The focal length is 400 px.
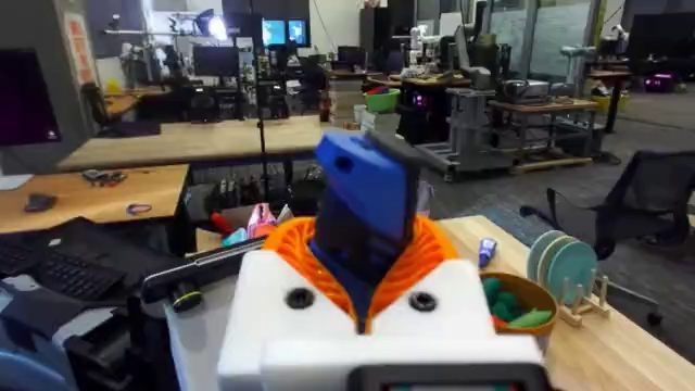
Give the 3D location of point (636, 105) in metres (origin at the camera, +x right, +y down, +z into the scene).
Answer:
(4.324, -1.278, 6.020)

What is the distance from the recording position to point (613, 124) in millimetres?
5322

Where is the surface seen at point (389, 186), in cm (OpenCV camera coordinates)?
(1.5, -0.1, 15.8)

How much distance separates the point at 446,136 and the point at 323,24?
2504mm

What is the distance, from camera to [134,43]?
16.730 feet

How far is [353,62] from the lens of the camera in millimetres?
5588

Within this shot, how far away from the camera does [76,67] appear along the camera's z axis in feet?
8.492

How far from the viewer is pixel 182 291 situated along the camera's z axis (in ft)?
0.851

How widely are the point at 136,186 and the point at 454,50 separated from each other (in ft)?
14.043

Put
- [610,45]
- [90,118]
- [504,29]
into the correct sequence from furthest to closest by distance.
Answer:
[610,45]
[504,29]
[90,118]

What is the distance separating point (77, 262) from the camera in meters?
0.794

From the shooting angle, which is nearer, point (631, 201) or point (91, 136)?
point (631, 201)

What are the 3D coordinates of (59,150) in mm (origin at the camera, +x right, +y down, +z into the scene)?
(-1668, -225, 2257)

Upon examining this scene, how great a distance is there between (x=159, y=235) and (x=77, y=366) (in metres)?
1.124

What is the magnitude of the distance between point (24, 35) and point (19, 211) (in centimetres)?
166.2

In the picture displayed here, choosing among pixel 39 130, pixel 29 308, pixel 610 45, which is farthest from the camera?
pixel 610 45

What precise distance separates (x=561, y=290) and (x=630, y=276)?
218.4cm

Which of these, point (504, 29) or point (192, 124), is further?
point (504, 29)

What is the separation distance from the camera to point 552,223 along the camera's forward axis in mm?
1921

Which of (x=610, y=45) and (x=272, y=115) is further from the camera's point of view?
(x=610, y=45)

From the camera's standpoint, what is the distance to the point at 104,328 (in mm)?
365

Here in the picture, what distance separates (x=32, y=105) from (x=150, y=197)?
1.881ft

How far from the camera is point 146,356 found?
0.981ft
